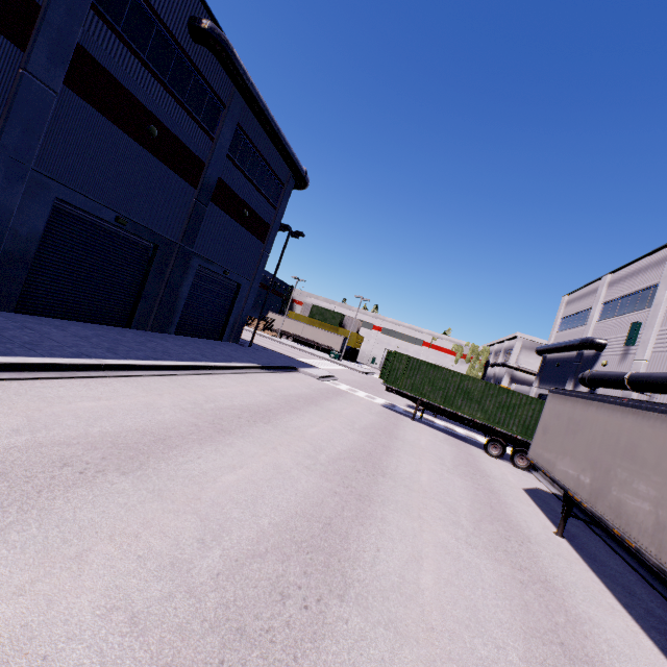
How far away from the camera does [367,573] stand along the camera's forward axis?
492 cm

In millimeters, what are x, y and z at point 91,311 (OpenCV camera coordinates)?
(-10791, -998, 14852)

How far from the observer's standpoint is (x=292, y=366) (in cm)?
2366

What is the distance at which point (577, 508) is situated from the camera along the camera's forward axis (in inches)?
494

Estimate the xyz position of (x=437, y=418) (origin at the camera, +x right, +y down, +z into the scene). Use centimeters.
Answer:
(775, 635, 2492)

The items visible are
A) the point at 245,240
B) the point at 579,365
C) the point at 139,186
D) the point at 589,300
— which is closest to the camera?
the point at 139,186

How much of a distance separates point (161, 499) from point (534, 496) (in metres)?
13.0

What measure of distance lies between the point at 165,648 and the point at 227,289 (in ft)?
73.1

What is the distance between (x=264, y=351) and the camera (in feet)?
88.1

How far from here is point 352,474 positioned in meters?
8.48

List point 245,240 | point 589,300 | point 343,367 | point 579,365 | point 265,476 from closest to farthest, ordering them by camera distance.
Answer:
point 265,476, point 245,240, point 579,365, point 589,300, point 343,367

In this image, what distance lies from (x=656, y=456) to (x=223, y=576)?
798 centimetres

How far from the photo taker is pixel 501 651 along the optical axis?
170 inches

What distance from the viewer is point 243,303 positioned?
2538cm

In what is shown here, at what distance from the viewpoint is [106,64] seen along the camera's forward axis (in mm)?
12102

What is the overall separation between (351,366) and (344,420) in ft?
106

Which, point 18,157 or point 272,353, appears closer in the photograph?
point 18,157

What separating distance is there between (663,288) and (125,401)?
26.9m

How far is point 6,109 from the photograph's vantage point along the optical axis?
998 cm

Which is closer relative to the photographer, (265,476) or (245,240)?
(265,476)

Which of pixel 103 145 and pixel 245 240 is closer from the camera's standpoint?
pixel 103 145

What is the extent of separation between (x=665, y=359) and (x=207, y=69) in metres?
27.4

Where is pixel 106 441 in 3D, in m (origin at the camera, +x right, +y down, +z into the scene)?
(-4.12, 1.96, 6.05)
